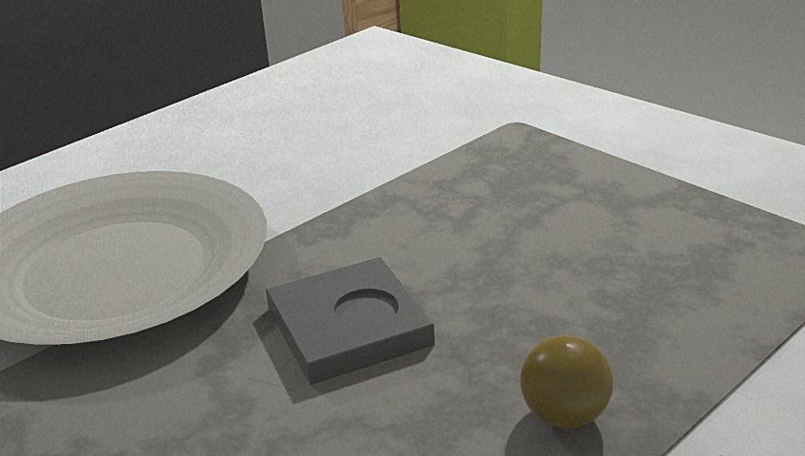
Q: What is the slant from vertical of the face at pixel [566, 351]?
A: ~80°
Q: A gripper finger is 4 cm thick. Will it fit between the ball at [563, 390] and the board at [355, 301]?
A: yes
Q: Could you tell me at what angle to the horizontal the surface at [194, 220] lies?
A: ~24°
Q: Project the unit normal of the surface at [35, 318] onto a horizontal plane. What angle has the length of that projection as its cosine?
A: ~66°
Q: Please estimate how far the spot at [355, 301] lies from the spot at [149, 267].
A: ~13 cm
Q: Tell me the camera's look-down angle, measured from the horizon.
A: ~31°
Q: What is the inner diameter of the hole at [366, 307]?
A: ~3 cm
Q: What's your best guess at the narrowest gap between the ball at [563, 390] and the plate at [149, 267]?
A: ~16 cm
